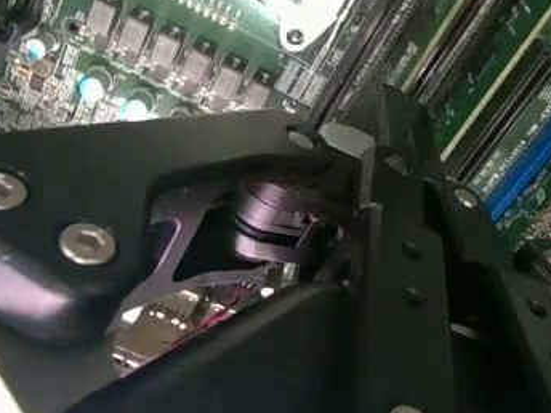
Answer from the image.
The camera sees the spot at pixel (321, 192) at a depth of 12.0 cm.
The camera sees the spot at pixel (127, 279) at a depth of 7.5 cm.
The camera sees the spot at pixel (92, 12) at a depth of 19.0 cm.
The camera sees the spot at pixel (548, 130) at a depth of 19.2 cm.
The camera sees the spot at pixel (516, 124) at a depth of 19.6 cm.
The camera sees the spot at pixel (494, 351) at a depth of 9.3 cm.
